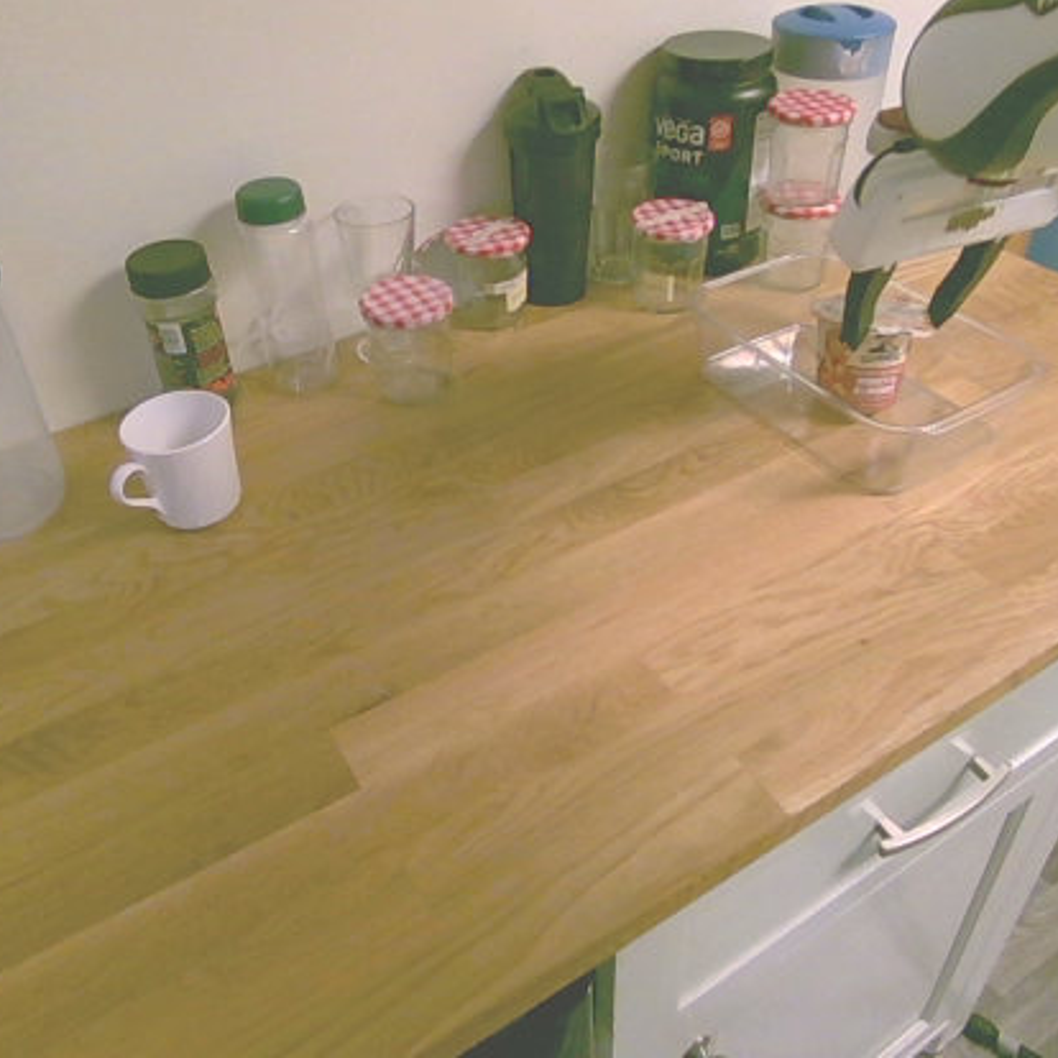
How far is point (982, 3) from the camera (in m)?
0.514
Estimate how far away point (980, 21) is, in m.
0.513
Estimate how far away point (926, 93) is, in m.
0.543
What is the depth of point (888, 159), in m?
0.664
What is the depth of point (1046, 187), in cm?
73.2
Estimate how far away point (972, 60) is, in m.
0.515
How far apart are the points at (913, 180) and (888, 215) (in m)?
0.028
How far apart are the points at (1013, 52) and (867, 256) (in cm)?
22.2
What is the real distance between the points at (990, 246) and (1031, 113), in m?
0.291
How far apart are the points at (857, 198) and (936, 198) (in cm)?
6.1
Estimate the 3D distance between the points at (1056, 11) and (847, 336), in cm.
35.9
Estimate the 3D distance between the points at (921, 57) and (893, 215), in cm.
15.5
